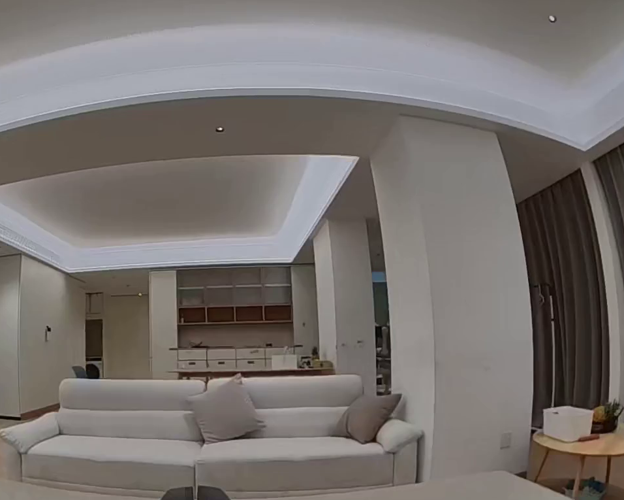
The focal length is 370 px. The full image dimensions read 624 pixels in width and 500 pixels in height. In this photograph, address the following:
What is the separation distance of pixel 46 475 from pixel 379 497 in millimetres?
1947

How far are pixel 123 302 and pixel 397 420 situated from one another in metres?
5.635

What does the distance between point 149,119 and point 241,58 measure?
678 millimetres

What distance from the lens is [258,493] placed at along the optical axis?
1734 mm

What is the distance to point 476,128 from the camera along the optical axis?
98.47 inches

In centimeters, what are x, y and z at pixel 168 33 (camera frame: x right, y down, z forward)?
(-70.2, -129.4, 184.2)

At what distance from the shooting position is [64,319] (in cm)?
512.8

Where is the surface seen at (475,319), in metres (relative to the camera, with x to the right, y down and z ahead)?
(0.997, 0.357, 2.119)

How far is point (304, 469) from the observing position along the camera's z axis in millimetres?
1819

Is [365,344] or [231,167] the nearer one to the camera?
[231,167]

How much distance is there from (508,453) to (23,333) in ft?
18.113

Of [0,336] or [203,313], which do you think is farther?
[203,313]

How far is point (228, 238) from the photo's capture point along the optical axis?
18.461 feet

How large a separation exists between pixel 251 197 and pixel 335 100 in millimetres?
2176

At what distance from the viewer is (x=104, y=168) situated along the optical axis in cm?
300.6

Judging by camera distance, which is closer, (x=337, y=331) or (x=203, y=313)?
(x=337, y=331)

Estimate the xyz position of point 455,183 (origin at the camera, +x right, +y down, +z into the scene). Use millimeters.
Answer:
(930, -446, 2327)

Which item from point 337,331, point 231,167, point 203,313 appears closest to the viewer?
point 231,167

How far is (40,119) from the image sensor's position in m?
1.769

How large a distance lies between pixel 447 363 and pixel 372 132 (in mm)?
1557

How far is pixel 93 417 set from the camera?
2.106 metres

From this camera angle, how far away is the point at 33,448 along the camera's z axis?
157.3cm

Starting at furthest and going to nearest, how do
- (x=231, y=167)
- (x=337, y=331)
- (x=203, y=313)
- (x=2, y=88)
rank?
(x=203, y=313)
(x=337, y=331)
(x=231, y=167)
(x=2, y=88)
